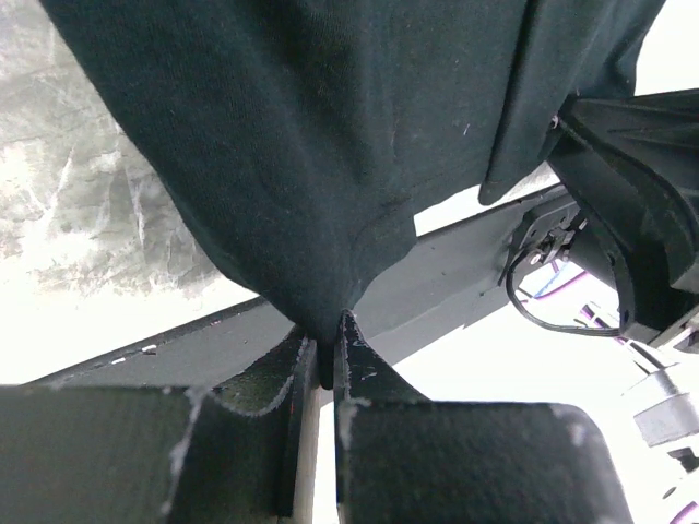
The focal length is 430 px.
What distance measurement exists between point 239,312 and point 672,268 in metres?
0.177

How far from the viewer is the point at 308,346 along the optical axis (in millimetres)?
104

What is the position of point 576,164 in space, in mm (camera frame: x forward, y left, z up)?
(240, -129, 57)

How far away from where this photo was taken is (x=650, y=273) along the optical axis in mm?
203

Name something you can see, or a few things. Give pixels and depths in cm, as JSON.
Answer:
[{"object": "cloth", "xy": [305, 143], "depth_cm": 14.4}]

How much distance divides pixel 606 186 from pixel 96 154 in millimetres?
237

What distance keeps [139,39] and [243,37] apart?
1.02 inches

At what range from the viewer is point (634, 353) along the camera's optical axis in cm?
62.4

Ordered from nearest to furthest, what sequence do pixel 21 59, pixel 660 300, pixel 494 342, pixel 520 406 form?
pixel 520 406 < pixel 21 59 < pixel 660 300 < pixel 494 342

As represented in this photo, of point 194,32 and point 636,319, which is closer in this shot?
point 194,32

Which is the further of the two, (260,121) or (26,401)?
(260,121)

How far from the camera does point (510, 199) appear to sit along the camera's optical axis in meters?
0.276

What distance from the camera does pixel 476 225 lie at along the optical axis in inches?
10.38

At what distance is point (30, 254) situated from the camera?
0.377ft

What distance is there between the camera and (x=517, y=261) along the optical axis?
325 millimetres

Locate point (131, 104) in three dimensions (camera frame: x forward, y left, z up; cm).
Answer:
(10.4, 5.3, 4.0)

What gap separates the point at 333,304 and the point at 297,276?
18 millimetres

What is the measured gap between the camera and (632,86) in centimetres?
24.9
